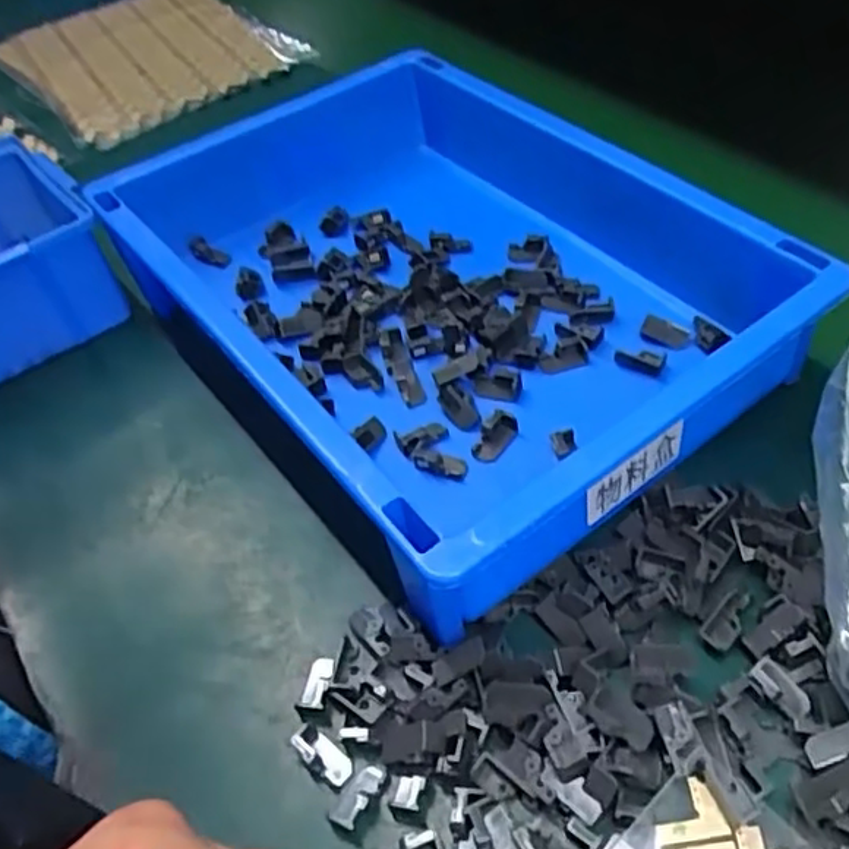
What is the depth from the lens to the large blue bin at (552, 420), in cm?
38.8
